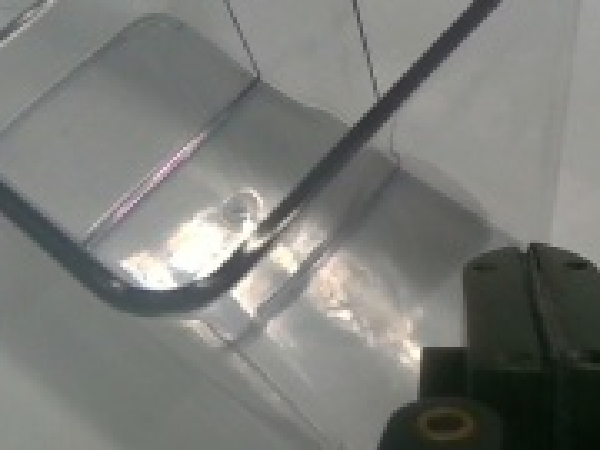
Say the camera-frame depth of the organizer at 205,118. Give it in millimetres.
Close to 184 mm.

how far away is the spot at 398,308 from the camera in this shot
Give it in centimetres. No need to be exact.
Depth: 14 cm.

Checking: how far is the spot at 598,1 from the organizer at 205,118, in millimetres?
Approximately 101 mm.

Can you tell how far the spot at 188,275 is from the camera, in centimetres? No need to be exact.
Depth: 16 cm.

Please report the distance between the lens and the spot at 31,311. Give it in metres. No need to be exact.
Roughly 0.17 m from the viewpoint.

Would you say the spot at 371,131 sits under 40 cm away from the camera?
yes

